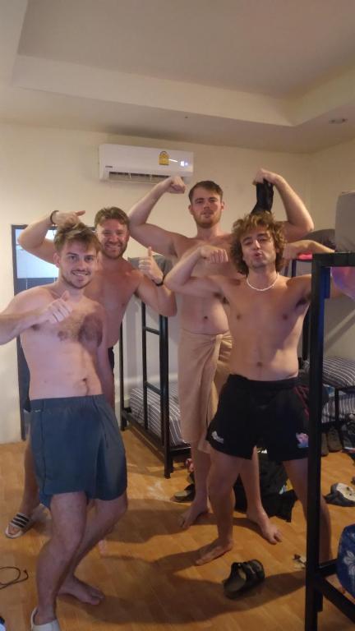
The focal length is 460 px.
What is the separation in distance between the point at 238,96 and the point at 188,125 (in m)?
0.44

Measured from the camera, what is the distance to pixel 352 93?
3129 mm

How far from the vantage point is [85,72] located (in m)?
3.03

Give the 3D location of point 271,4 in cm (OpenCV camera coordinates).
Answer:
(49, -162, 239)

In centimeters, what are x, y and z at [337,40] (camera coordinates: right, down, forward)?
(96, -165, 276)

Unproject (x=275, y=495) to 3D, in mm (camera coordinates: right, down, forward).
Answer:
(565, 1032, 2646)

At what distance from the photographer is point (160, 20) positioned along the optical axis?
250 centimetres

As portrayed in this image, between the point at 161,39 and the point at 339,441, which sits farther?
the point at 339,441

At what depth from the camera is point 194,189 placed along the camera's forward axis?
250cm

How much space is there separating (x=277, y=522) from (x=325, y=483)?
62cm

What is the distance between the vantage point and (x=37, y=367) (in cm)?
177

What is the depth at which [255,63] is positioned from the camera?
9.96 feet

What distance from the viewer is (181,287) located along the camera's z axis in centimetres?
228

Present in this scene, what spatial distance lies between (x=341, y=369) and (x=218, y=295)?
200cm

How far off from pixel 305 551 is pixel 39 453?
1.44 m

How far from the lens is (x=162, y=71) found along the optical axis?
3.13 metres

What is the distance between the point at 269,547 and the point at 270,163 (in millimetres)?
3516

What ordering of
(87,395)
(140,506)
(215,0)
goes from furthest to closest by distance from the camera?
(140,506)
(215,0)
(87,395)

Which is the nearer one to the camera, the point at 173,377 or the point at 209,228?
the point at 209,228

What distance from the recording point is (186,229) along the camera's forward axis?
4.25 meters

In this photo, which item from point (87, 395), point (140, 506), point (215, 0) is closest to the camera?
point (87, 395)

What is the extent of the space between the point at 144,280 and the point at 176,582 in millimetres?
1462

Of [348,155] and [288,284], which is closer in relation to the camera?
[288,284]
